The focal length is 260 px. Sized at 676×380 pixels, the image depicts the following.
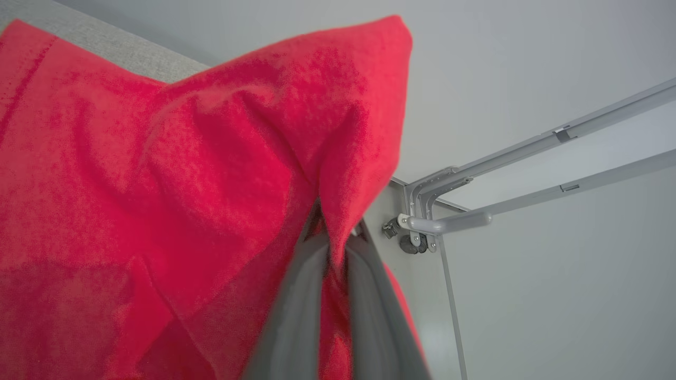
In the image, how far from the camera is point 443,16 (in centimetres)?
36.2

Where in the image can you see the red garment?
(184,184)

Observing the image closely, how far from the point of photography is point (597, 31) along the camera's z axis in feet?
1.17

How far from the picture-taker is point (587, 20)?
348 mm
